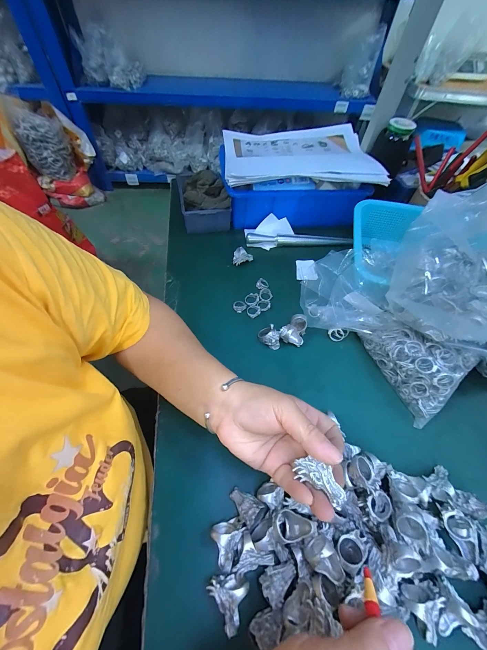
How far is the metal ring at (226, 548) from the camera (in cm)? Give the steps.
Endpoints: (229, 520), (229, 573)
Physical size ≈ 5.2 cm
Size in the image = 573 - 520 = 53 px
Focal length ≈ 250 px
Distance from the camera = focal length × physical size / size in the image = 250 × 5.2 / 53 = 24.5 cm
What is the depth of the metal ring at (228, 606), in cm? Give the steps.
Endpoints: (212, 577), (237, 634)
Physical size ≈ 5.5 cm
Size in the image = √((237 - 212)² + (634 - 577)²) = 62 px
Distance from the camera = focal length × physical size / size in the image = 250 × 5.5 / 62 = 22.2 cm
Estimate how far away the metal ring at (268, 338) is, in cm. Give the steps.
Endpoints: (271, 323), (271, 349)
Physical size ≈ 3.8 cm
Size in the image = 349 - 323 = 26 px
Distance from the camera = focal length × physical size / size in the image = 250 × 3.8 / 26 = 36.5 cm
